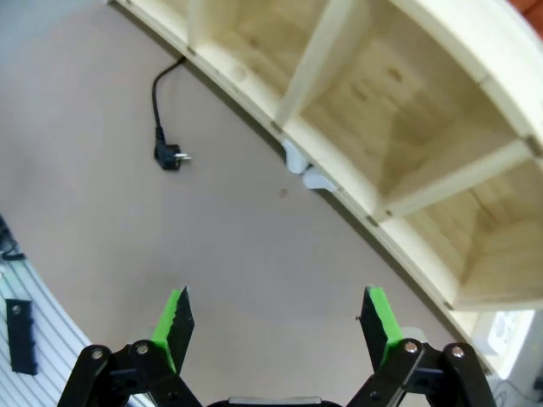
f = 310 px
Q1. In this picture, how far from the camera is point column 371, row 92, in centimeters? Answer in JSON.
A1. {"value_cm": 47.8}

